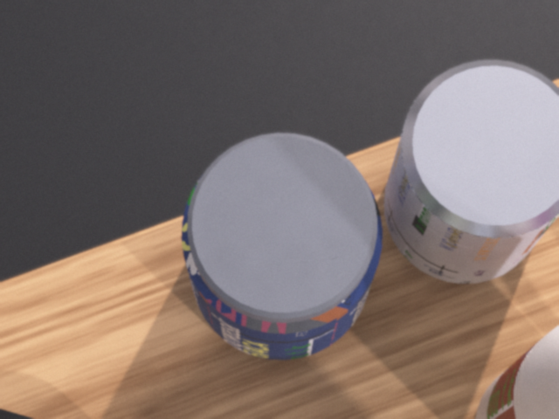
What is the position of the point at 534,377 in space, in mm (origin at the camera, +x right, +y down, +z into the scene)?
(92, 61, 568)

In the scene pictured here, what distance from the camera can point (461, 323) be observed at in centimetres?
72.0

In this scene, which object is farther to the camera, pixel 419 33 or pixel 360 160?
pixel 419 33

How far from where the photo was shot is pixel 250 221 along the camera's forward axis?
2.038ft

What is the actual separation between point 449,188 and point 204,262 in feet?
0.331

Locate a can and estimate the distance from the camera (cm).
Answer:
(476,171), 62.2 cm

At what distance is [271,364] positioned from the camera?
0.715 metres

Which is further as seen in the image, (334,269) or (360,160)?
(360,160)

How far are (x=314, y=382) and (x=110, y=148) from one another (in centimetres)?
74.2

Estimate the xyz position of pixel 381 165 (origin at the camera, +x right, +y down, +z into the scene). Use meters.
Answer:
(0.048, -0.021, 0.736)

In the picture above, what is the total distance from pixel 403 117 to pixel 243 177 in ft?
2.686

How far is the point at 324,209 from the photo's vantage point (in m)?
0.623

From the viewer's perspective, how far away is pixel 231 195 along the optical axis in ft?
2.046

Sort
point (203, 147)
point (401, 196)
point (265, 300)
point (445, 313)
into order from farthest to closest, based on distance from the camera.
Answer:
point (203, 147)
point (445, 313)
point (401, 196)
point (265, 300)

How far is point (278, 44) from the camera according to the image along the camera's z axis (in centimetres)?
144.6

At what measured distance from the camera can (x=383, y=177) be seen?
73.5cm

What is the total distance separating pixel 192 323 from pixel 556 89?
202mm

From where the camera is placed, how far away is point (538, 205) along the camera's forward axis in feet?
2.032
